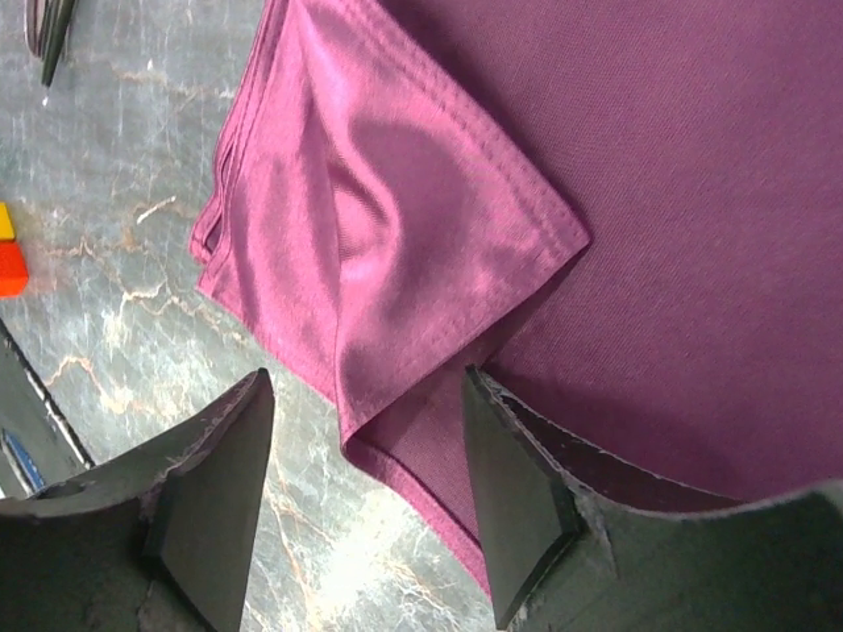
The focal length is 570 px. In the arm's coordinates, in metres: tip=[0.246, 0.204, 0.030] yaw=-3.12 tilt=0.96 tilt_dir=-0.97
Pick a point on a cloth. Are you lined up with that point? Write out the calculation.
Cloth: pixel (462, 138)
Where the gripper would land if it went straight down: (387, 375)
Gap right in the picture: about 0.019 m
Gap up in the picture: about 0.062 m
Picture right, in the arm's axes = (cos(yaw), sin(yaw)) = (cos(-3.12), sin(-3.12)) = (-1.000, -0.022)
Picture up, in the arm's axes = (-sin(yaw), cos(yaw)) = (0.022, -1.000)
Move = gap right * picture right + gap up * picture up = 0.019 * (-1.000, -0.022) + 0.062 * (0.022, -1.000) = (-0.018, -0.062) m
New position = tip + move = (0.246, 0.204) + (-0.018, -0.062) = (0.228, 0.142) m
Distance to move = sqrt((-0.018)^2 + (-0.062)^2) = 0.065 m
Lined up (within 0.02 m)? 0.065 >= 0.02, so no
